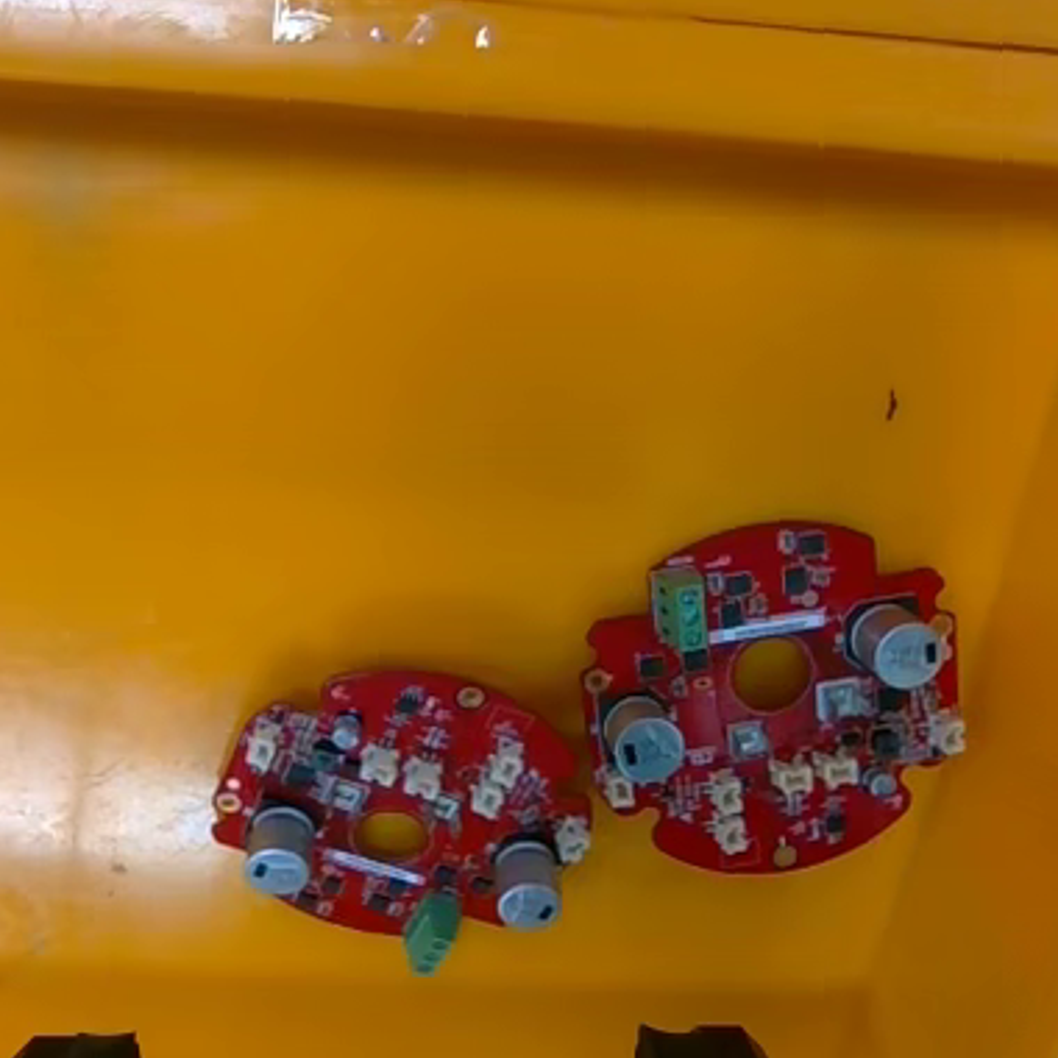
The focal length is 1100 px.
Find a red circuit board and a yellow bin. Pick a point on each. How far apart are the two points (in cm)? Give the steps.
Red circuit board: at (833, 758), depth: about 26.6 cm
Yellow bin: at (118, 288), depth: about 23.1 cm
Gap in the image plane: about 19.7 cm
Depth gap = 26.6 - 23.1 = 3.5 cm
Total distance = sqrt(gap in the image plane^2 + depth gap^2) = sqrt(19.7^2 + 3.5^2) = 20.0 cm
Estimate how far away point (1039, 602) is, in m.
0.253
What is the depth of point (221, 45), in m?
0.157
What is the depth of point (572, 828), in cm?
27.2
